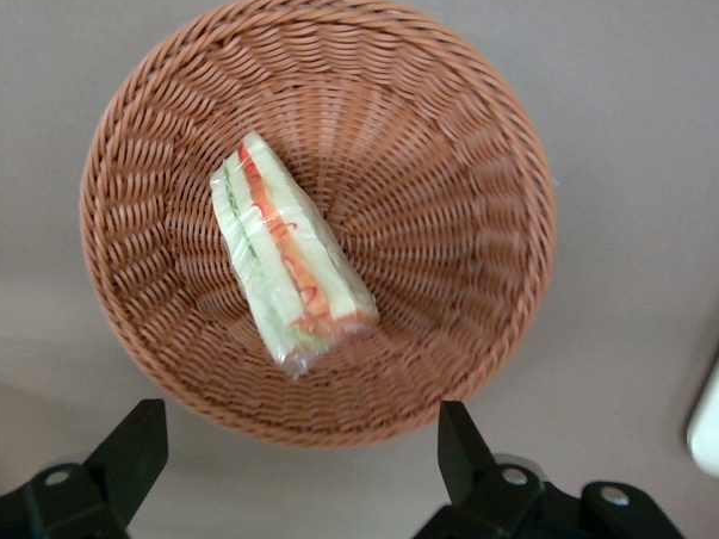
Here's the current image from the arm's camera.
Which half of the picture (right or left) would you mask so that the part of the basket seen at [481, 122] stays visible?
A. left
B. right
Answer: A. left
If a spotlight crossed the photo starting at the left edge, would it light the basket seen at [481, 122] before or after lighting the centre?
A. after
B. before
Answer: A. after
